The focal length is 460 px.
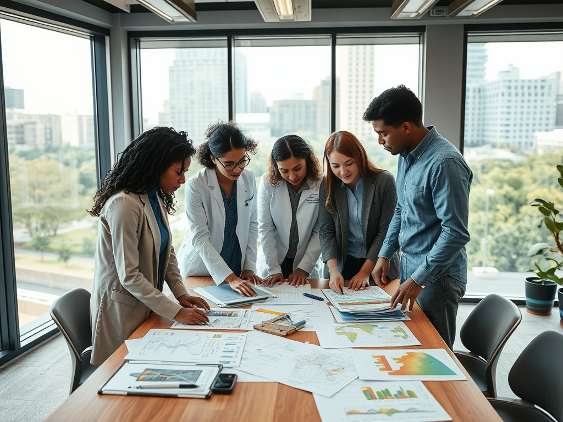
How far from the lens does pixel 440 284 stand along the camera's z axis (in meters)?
1.96

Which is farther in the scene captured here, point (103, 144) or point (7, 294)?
point (103, 144)

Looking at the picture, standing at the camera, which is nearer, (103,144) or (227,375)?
(227,375)

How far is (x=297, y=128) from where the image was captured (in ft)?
14.1

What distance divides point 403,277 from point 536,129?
2801mm

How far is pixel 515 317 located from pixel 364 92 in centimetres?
280

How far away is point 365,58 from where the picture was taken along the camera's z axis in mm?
4168

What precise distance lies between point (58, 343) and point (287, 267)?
2.01 metres

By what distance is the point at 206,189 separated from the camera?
2525 millimetres

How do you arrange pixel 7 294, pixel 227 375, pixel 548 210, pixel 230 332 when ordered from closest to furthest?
pixel 227 375, pixel 230 332, pixel 7 294, pixel 548 210

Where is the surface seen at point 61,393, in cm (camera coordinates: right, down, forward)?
(-132, 110, 277)

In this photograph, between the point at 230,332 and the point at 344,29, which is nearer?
the point at 230,332

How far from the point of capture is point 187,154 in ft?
6.43

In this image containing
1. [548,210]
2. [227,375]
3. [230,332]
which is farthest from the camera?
[548,210]

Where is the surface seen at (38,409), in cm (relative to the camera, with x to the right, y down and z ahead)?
(-137, 112, 260)

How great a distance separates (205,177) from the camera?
8.32ft

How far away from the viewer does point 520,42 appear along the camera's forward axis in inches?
161

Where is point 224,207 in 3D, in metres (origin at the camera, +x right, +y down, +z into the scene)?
(-0.32, -0.02, 2.56)

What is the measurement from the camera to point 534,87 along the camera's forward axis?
163 inches

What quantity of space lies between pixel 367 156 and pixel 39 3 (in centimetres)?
255

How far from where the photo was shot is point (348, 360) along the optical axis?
1494mm

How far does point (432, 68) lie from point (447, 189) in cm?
255

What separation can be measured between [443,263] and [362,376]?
67 centimetres
